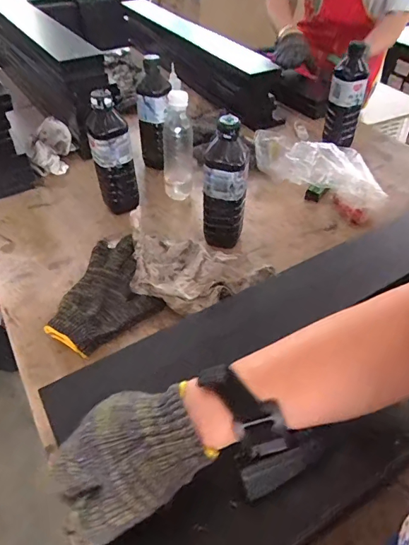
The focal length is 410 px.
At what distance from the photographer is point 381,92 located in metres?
1.507

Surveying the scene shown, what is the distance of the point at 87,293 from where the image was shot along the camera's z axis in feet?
1.900

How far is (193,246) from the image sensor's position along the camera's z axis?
616 millimetres

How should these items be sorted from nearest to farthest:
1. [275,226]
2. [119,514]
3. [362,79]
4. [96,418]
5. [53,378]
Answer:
1. [119,514]
2. [96,418]
3. [53,378]
4. [275,226]
5. [362,79]

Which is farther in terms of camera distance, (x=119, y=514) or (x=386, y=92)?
(x=386, y=92)

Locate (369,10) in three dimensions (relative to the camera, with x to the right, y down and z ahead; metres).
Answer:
(0.457, -0.725, 1.114)

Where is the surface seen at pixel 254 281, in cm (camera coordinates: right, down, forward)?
(7.2, 1.3, 58.1)

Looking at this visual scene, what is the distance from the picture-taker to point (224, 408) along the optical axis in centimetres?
29.4

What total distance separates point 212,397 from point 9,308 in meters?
0.401

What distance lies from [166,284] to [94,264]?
0.416ft

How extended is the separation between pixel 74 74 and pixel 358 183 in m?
0.573

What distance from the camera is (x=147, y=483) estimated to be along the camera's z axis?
0.265 meters

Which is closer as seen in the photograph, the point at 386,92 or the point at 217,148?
the point at 217,148

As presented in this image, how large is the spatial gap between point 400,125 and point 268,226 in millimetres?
1020

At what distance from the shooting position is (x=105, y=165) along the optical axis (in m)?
0.654

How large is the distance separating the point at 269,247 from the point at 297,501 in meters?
0.373

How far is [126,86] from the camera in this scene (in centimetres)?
112.6

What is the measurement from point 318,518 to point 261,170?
1.922ft

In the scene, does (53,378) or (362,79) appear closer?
(53,378)

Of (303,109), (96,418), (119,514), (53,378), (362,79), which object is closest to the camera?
(119,514)

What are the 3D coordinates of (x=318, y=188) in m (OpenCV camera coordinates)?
(0.208, -0.152, 0.735)

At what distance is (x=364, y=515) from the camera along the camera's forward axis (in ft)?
1.259

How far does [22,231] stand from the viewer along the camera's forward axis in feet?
2.264
